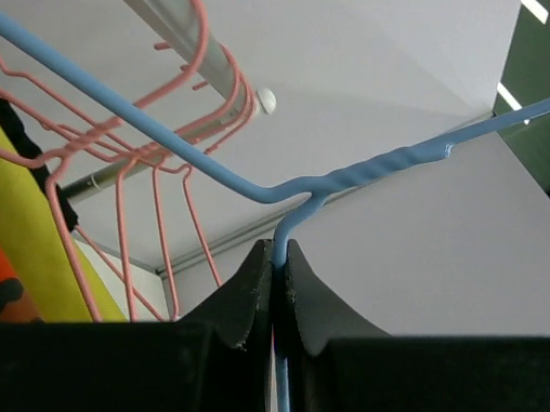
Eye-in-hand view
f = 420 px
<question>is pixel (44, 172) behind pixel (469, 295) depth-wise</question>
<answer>No.</answer>
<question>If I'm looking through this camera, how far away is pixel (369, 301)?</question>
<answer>Pixel (369, 301) sits 98.6 cm from the camera.</answer>
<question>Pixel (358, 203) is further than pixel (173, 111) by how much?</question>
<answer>Along the optical axis, pixel (358, 203) lies beyond pixel (173, 111) by 39.9 cm.</answer>
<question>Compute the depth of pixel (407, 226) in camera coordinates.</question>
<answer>The depth at pixel (407, 226) is 101.7 cm.</answer>
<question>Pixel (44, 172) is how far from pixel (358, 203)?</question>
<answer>Measured in 3D, the distance from pixel (358, 203) to pixel (44, 172) is 78.7 cm.</answer>
